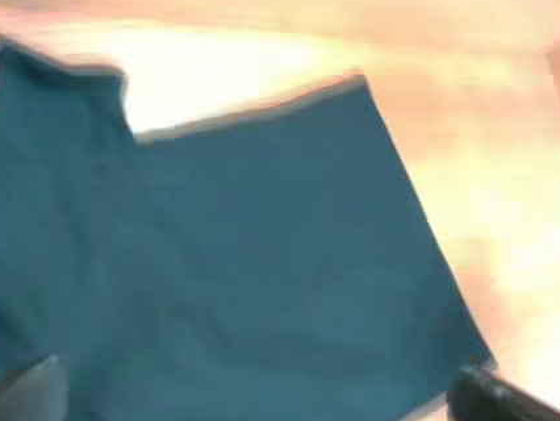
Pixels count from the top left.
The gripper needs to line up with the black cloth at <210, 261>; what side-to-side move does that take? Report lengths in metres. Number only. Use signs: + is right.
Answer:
-0.058
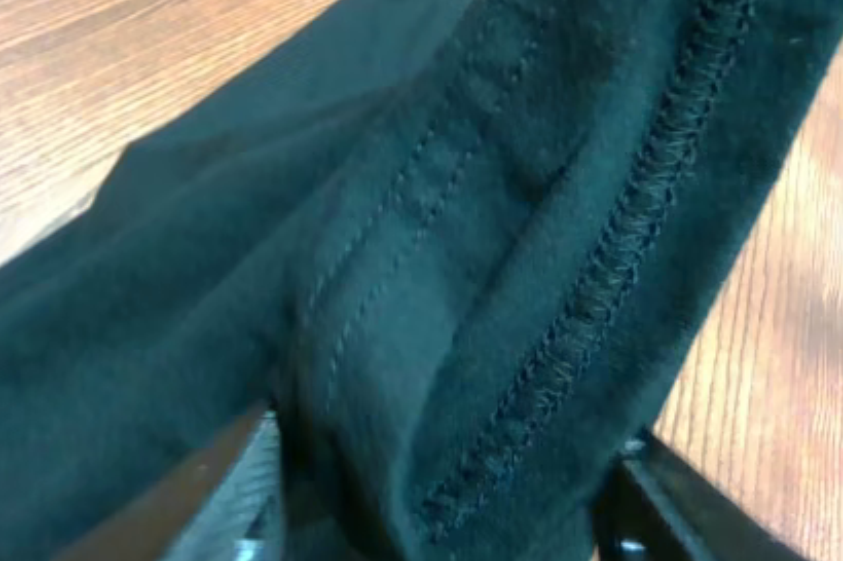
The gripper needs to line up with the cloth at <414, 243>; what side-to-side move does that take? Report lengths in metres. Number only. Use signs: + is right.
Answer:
-0.003
